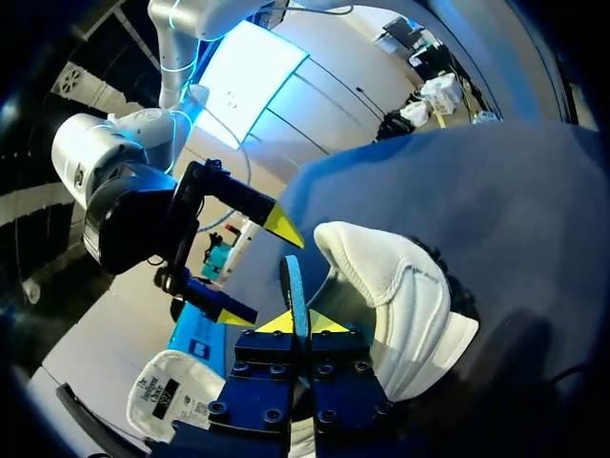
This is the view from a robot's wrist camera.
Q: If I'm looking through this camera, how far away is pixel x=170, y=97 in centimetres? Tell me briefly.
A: It's 38 centimeters away.
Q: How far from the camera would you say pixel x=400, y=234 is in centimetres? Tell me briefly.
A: 21 centimeters from the camera.
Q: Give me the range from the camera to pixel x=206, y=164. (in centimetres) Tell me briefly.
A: The depth is 14 centimeters.
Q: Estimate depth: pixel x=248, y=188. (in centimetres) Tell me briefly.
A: It's about 15 centimeters away.
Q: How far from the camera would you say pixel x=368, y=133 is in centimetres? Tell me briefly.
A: Somewhere near 202 centimeters.
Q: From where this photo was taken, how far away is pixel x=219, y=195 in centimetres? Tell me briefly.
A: About 15 centimeters.
